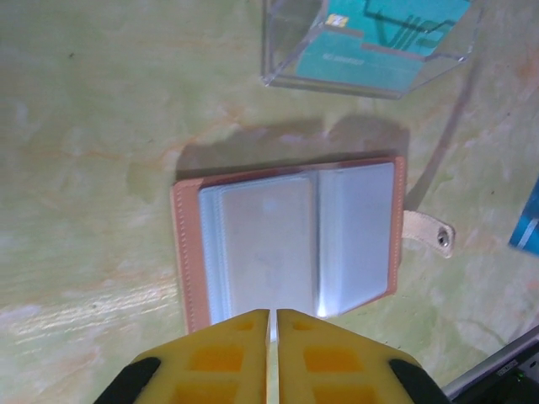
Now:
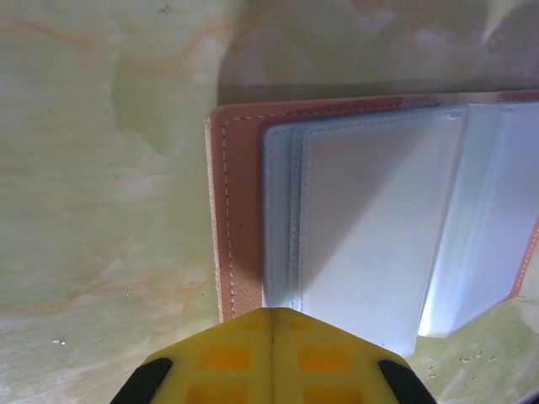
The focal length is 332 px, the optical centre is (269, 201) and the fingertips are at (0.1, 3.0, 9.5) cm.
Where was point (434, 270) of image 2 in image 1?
[319, 273]
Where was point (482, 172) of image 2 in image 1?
[333, 208]
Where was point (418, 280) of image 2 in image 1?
[304, 278]
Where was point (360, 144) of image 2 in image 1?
[250, 196]
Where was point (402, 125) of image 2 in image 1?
[274, 184]
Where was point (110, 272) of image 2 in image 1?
[122, 267]
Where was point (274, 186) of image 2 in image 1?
[206, 219]
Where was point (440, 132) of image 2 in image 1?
[298, 187]
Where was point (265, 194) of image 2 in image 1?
[202, 223]
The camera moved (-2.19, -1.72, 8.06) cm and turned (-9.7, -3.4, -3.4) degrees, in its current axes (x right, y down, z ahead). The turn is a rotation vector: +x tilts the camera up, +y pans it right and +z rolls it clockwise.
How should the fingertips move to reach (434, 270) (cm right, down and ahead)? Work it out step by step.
In image 1: (319, 273)
Lens distortion: small
With the camera's turn undone = (319, 273) rotated by (9.7, 3.4, 3.4) degrees = (335, 220)
Shift in x = 335 - 434 = -99 px
Pixels from centre = 335 - 269 = 66 px
Depth = (focal length · move right - pixels from centre · move ahead) / shift = (332 · (-2.19) - 66 · 8.06) / (-99) = (-727.08 - 531.96) / (-99) = -1259.04 / (-99) = 12.7 cm
Right of the camera = (x - centre x) · depth / focal length = (434 - 269) · 12.7 / 332 = 6.3 cm
Down from the camera = (y - centre y) · depth / focal length = (270 - 201) · 12.7 / 332 = 2.6 cm
Offset = (right, down, depth) - fingertips = (6.3, 2.6, 12.7) - (0.1, 3.0, 9.5) = (6.2, -0.4, 3.2) cm
Is that point where the fingertips would close? no
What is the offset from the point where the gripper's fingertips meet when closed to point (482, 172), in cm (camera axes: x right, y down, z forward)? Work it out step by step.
In image 1: (333, 208)
Lens distortion: small
With the camera's turn undone = (333, 208) rotated by (9.7, 3.4, 3.4) degrees = (356, 156)
Shift in x = 356 - 482 = -126 px
Pixels from centre = 356 - 269 = 87 px
Depth = (focal length · move right - pixels from centre · move ahead) / shift = (332 · (-2.19) - 87 · 8.06) / (-126) = (-727.08 - 701.22) / (-126) = -1428.3 / (-126) = 11.3 cm
Right of the camera = (x - centre x) · depth / focal length = (482 - 269) · 11.3 / 332 = 7.2 cm
Down from the camera = (y - centre y) · depth / focal length = (172 - 201) · 11.3 / 332 = -1.0 cm
Offset = (right, down, depth) - fingertips = (7.2, -1.0, 11.3) - (0.1, 3.0, 9.5) = (7.1, -4.0, 1.8) cm
Is that point where the fingertips would close? no
